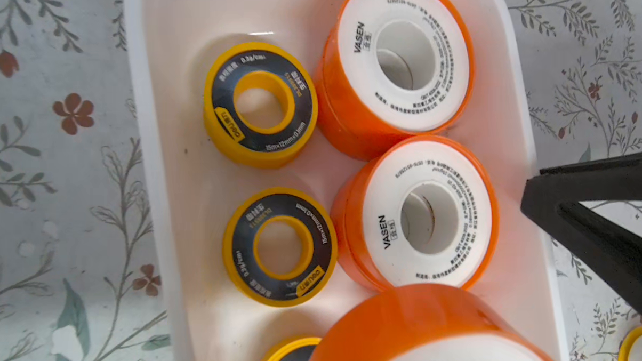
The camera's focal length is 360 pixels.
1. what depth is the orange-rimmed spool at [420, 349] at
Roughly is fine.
7 cm
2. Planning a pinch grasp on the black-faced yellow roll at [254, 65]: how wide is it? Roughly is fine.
5 cm
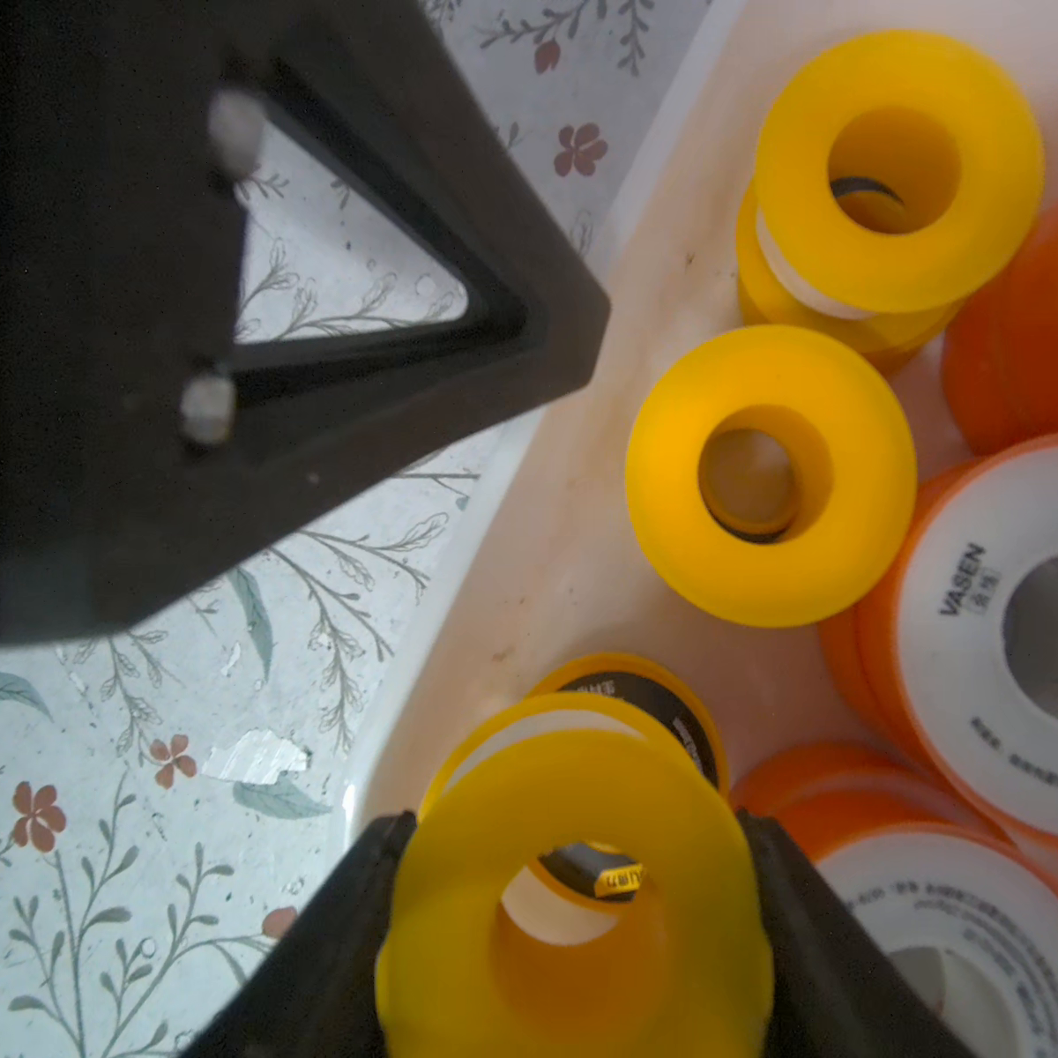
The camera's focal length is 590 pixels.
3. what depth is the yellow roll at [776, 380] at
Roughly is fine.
12 cm
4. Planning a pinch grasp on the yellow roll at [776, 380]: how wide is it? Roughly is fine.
6 cm
